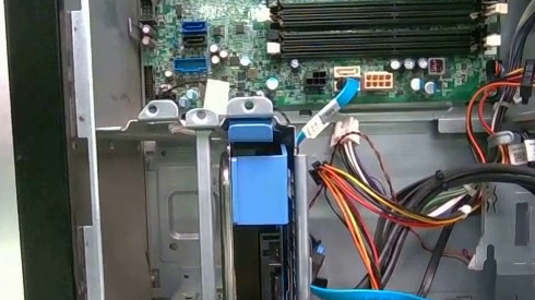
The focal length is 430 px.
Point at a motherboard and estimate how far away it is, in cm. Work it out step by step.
Position in the image: (276, 7)
Endpoints: (140, 12), (504, 12)
Size in the image = 504 - 140 = 364 px
True size: about 24.1 cm
Distance = focal length * true size / size in the image = 430 * 24.1 / 364 = 28.5 cm
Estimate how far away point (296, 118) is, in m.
0.306
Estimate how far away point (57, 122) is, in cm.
15.0
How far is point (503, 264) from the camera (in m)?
0.263
